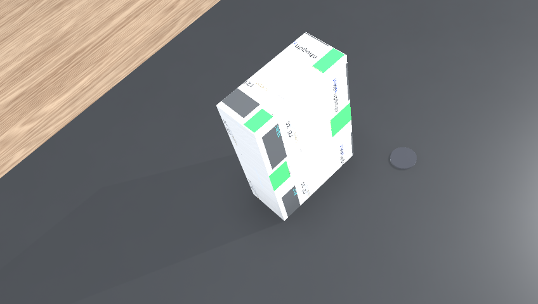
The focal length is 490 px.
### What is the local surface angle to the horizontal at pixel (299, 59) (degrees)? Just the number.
0

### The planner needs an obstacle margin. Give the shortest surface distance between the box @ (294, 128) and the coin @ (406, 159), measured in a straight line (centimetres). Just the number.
3.3

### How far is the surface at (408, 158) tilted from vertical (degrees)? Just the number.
90

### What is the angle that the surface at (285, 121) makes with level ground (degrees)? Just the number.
90

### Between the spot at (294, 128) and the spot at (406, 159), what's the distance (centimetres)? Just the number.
13.9

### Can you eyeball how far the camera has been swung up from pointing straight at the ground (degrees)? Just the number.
36

